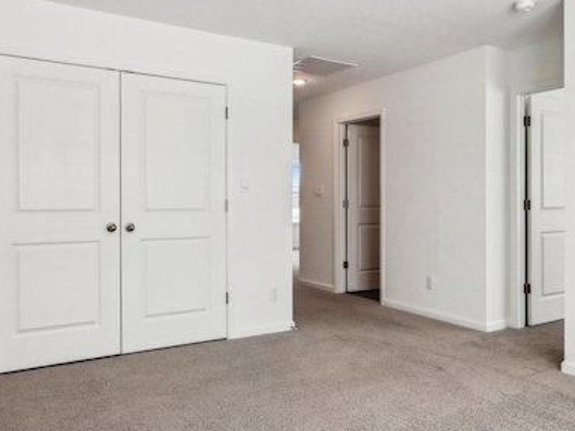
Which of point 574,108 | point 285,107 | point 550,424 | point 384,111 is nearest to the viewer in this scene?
point 550,424

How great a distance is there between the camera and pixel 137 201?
3885mm

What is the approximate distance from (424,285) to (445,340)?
0.93 m

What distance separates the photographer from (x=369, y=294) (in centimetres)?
614

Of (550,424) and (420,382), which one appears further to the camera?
(420,382)

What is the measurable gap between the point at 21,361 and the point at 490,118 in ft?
12.4

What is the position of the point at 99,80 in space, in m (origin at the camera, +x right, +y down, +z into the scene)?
(-1.25, -0.92, 3.72)

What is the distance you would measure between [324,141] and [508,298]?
2.88 metres

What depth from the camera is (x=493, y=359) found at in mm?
3495

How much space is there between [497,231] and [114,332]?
3.05 metres

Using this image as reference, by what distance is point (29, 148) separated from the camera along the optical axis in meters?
3.53

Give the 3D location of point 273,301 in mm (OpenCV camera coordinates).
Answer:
(-103, 703, 4435)

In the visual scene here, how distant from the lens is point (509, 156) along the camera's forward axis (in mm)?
4318

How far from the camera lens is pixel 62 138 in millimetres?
3627

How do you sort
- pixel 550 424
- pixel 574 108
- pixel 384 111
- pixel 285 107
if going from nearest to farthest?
pixel 550 424
pixel 574 108
pixel 285 107
pixel 384 111

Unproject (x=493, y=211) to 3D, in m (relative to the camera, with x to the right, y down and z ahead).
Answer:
(1.71, -0.03, 4.26)

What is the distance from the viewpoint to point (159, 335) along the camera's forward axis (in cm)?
400

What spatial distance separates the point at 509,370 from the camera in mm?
3271

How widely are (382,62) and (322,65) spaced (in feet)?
1.83

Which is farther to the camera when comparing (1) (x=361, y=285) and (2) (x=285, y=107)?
(1) (x=361, y=285)

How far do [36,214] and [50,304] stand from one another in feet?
1.92

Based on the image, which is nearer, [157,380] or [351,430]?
[351,430]

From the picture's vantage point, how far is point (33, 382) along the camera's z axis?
3343mm
